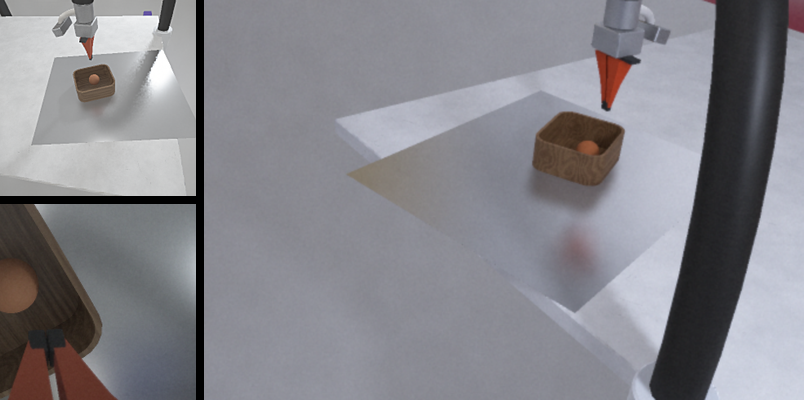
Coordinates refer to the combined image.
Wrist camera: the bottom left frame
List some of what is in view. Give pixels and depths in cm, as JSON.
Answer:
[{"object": "ball", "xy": [11, 285], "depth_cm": 17.0}]

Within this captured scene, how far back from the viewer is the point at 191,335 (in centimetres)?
29.7

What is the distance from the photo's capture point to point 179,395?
340 millimetres

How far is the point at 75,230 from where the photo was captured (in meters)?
0.21

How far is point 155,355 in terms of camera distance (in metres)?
0.29
